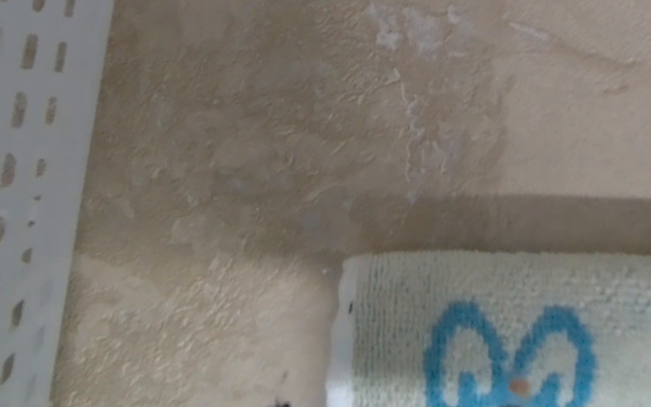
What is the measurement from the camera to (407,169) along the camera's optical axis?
0.143 m

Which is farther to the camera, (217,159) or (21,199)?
(217,159)

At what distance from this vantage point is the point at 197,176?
0.511 feet

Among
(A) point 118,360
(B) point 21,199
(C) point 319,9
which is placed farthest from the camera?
(A) point 118,360

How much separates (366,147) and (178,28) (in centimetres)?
6.2

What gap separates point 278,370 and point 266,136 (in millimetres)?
58

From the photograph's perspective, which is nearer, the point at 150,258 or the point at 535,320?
the point at 535,320

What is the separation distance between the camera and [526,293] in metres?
0.136

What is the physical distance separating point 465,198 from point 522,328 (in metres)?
0.032

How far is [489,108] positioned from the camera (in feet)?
0.446

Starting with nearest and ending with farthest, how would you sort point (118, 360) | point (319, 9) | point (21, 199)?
1. point (21, 199)
2. point (319, 9)
3. point (118, 360)

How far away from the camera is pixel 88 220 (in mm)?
164

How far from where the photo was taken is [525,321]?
0.136 m

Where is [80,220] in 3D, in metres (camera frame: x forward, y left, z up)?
(0.165, 0.067, -0.003)

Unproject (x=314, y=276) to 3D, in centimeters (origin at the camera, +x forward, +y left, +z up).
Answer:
(15.2, 0.2, -1.7)

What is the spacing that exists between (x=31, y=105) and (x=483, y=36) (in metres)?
0.105

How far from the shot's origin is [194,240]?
158 millimetres

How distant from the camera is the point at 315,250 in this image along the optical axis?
151 millimetres

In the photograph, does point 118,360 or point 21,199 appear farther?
point 118,360

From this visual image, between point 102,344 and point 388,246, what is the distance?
83 mm

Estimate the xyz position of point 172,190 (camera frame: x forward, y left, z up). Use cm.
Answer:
(15.8, 4.1, 0.5)

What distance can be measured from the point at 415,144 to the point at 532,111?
0.105 ft

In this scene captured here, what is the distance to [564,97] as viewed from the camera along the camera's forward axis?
0.431 feet
